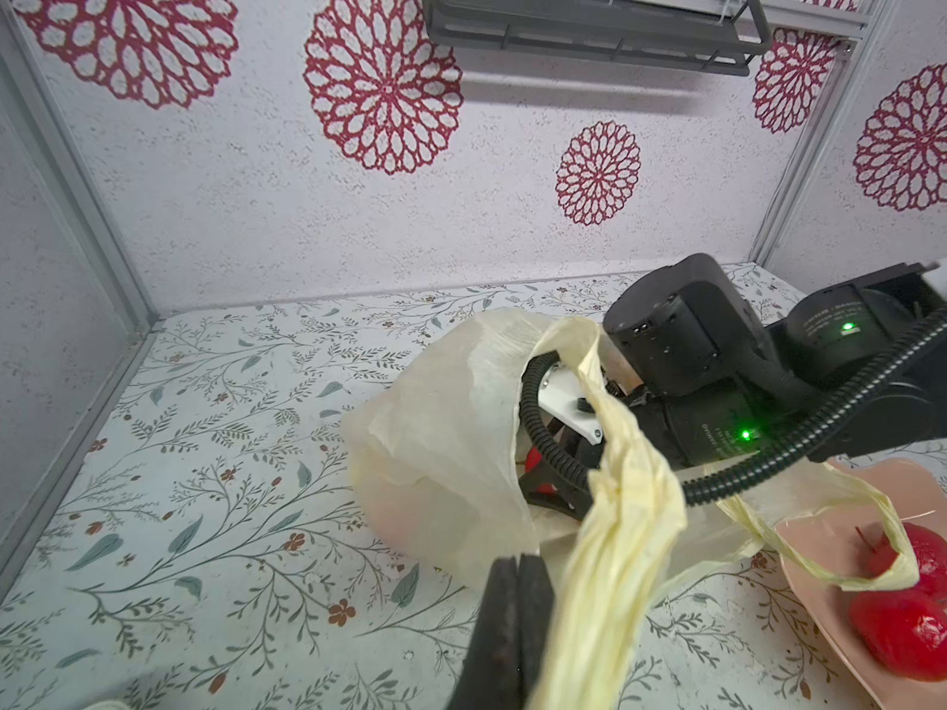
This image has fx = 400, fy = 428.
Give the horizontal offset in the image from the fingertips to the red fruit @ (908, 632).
268 millimeters right

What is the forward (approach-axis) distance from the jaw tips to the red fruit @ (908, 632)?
Around 100 millimeters

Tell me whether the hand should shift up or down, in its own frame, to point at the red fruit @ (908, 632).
Down

